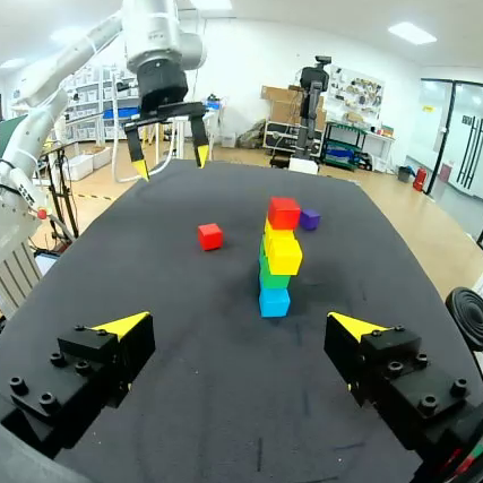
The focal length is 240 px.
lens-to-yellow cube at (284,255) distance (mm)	252
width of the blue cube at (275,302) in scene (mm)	35
